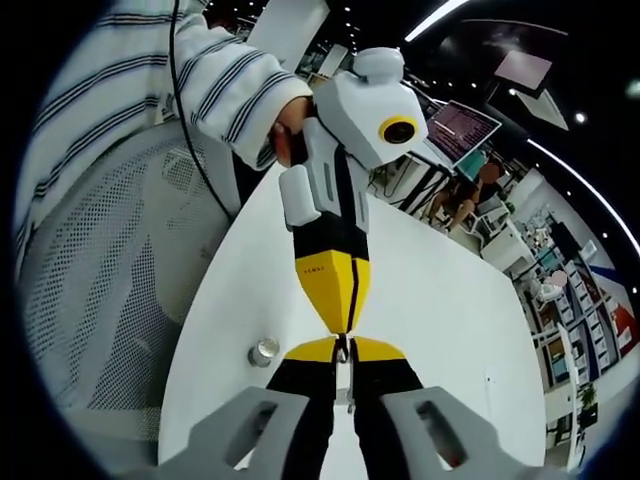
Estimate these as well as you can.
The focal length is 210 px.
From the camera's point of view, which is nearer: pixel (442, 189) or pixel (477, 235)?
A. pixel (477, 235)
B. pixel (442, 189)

B.

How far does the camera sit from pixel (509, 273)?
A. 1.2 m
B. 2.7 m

B.

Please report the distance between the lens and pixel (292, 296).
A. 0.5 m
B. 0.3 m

B.

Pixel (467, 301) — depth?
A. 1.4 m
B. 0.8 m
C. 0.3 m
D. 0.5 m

D.

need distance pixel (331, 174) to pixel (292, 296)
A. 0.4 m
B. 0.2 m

B.

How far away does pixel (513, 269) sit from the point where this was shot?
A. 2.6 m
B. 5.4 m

A.

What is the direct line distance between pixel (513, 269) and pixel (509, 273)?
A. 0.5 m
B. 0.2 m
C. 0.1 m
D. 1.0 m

C.

